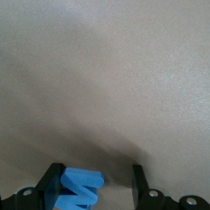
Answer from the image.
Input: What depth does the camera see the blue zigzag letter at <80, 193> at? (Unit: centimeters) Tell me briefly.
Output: That's 14.7 cm.
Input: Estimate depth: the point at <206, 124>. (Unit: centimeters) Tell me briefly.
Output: About 14.4 cm.
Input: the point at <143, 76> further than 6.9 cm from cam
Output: Yep.
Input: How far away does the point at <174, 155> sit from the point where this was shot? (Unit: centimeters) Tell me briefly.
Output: 14.9 cm from the camera.
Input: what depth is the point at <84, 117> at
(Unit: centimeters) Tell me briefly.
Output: It's 14.5 cm away.
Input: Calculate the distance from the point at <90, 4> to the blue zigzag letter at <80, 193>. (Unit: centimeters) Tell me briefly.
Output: roughly 13.1 cm
